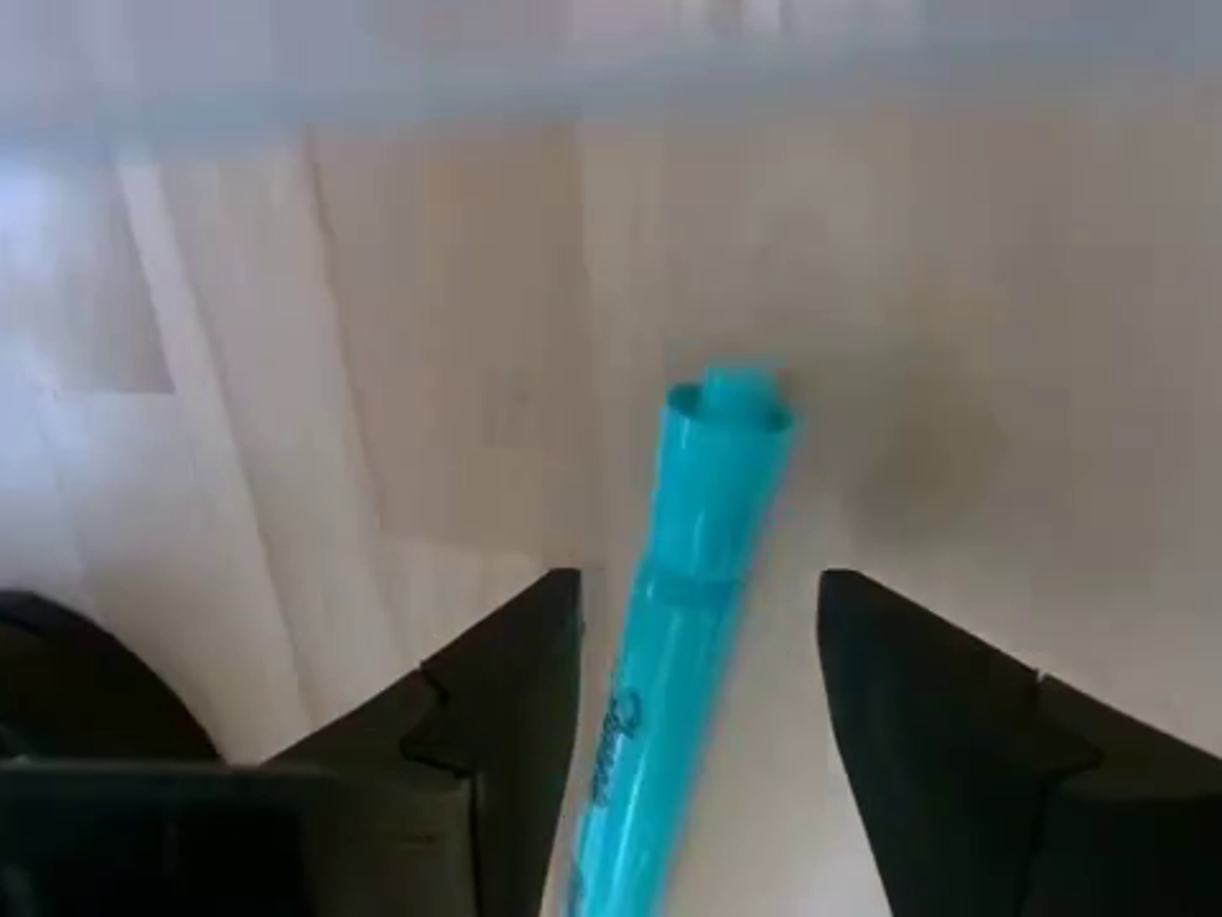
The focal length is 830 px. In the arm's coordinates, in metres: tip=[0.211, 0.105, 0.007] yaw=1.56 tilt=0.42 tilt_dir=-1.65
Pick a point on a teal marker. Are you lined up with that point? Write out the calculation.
Teal marker: at (686, 625)
Where the gripper would land: (725, 586)
Offset right in the image: about -0.006 m
Offset up in the image: about -0.006 m
Image right, in the arm's axes = (cos(yaw), sin(yaw)) = (cos(1.56), sin(1.56)) = (0.011, 1.000)
Image up, in the arm's axes = (-sin(yaw), cos(yaw)) = (-1.000, 0.011)
Move = offset right * image right + offset up * image up = -0.006 * (0.011, 1.000) + (-0.006) * (-1.000, 0.011) = (0.006, -0.006) m
Target = tip + move = (0.211, 0.105) + (0.006, -0.006) = (0.217, 0.099) m
Distance to move = sqrt(0.006^2 + (-0.006)^2) = 0.008 m
Lined up (within 0.02 m)? 0.008 < 0.02, so yes
